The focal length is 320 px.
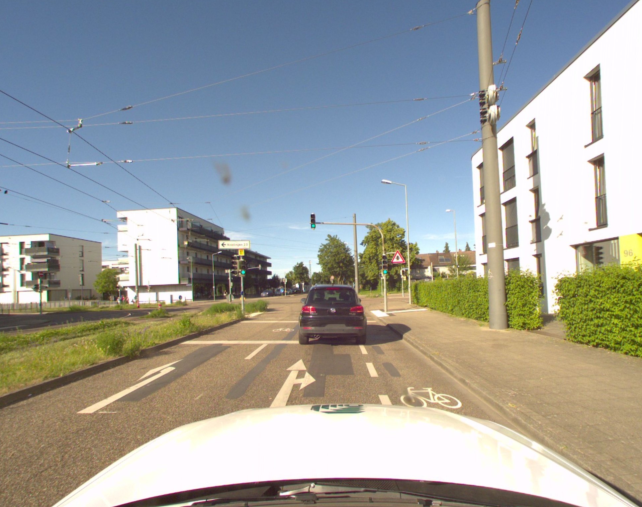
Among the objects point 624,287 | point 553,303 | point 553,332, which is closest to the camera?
point 624,287

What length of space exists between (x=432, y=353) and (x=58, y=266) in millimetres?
75626

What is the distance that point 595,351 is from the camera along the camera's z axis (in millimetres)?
5846

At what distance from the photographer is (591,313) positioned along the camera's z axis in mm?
6325

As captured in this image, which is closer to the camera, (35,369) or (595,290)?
(35,369)

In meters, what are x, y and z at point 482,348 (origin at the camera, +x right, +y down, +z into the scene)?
(3.50, 2.03, 6.72)

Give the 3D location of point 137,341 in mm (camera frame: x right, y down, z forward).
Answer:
(-4395, 2105, 7754)

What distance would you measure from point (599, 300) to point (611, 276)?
1.75ft

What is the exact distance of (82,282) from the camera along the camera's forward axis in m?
67.2

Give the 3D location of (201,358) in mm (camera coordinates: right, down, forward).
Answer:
(-2649, 2303, 7043)

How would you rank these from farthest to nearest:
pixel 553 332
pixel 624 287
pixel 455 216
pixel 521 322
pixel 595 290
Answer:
pixel 455 216 > pixel 521 322 > pixel 553 332 > pixel 595 290 > pixel 624 287

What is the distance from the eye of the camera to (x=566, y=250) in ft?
38.7

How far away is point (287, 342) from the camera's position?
896cm

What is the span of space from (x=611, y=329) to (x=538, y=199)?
31.8 feet

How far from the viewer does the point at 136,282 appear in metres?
56.7

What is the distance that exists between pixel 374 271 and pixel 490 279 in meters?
38.9

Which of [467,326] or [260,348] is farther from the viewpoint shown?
[467,326]

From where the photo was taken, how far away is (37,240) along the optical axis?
200 ft

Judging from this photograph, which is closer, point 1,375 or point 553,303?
point 1,375

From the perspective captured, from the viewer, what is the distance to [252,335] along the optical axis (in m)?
10.3

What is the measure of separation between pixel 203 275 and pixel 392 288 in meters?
38.5

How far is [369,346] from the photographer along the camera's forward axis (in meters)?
8.09

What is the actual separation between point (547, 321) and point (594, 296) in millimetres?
3928
